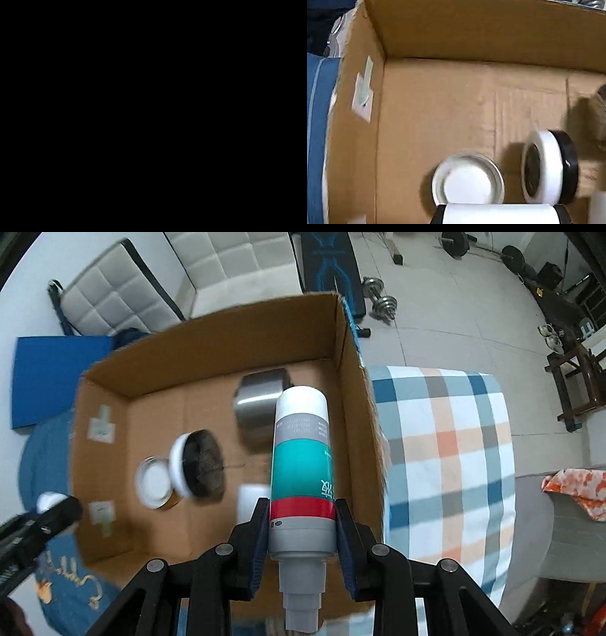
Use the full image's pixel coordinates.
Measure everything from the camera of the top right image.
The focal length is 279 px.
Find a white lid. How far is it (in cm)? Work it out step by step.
Position in the image: (468, 184)
Edge pixels: (431, 179), (502, 178)
Span in pixels = sqrt((502 - 431)^2 + (179 - 178)^2) = 71 px
Real span ≈ 6.4 cm
Distance from the camera = focal length * real span / span in pixels = 279 * 6.4 / 71 = 25.1 cm
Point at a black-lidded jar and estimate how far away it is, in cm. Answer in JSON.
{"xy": [550, 168], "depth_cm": 22.2}
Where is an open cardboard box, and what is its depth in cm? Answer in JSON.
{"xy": [389, 112], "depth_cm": 27.0}
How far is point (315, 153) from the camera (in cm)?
25.3
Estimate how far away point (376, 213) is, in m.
0.251
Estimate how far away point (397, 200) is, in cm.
25.9
